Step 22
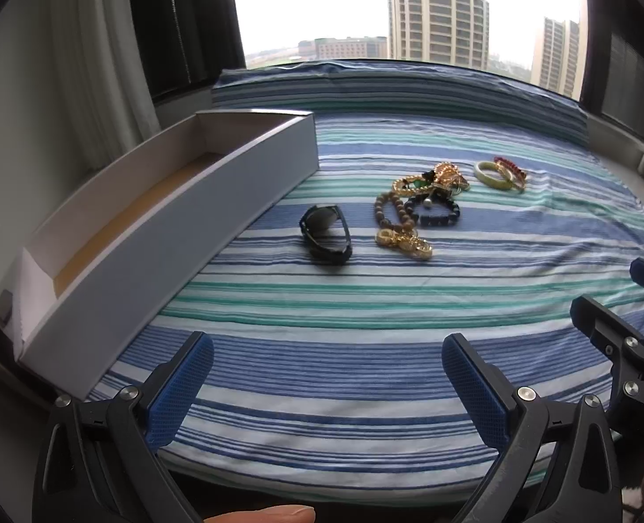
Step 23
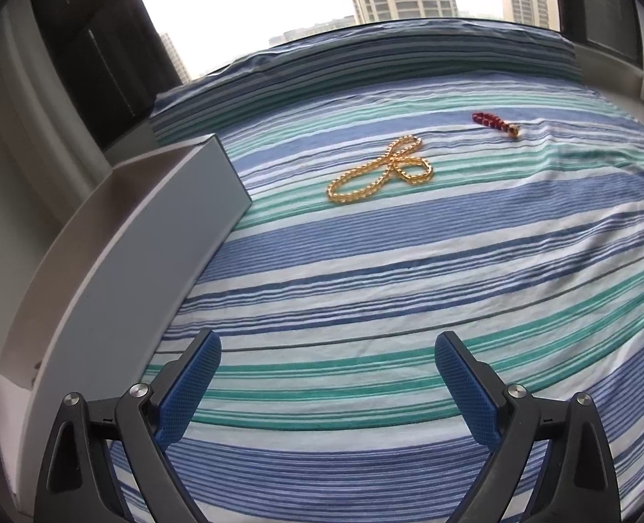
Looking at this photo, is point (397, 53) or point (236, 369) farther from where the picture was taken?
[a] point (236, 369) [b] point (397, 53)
[b] point (397, 53)
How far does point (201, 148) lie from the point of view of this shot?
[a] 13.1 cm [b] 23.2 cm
[b] 23.2 cm
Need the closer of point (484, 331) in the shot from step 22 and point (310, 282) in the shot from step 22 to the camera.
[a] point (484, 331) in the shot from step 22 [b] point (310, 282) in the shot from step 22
[a] point (484, 331) in the shot from step 22
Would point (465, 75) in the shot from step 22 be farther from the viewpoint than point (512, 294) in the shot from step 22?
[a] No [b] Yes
[b] Yes
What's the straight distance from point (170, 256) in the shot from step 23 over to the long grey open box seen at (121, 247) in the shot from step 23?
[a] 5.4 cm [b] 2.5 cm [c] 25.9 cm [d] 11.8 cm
[a] 5.4 cm
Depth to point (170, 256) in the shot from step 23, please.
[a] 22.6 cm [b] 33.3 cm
[a] 22.6 cm
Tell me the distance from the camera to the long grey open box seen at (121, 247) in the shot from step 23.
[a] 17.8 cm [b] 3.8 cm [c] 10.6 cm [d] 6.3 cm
[a] 17.8 cm
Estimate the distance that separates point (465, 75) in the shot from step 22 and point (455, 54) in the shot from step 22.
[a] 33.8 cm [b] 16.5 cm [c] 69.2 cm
[b] 16.5 cm
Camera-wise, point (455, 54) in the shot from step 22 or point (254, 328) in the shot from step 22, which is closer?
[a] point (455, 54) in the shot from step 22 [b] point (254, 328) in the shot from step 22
[b] point (254, 328) in the shot from step 22
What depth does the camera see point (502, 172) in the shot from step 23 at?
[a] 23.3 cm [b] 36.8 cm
[a] 23.3 cm
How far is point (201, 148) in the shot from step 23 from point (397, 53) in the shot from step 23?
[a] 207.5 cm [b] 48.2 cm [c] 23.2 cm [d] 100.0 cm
[b] 48.2 cm
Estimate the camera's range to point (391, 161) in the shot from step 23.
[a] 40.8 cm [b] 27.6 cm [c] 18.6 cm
[b] 27.6 cm
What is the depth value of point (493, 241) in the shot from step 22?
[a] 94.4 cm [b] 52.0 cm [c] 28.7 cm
[c] 28.7 cm
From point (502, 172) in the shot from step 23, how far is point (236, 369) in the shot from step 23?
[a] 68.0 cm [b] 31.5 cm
[b] 31.5 cm
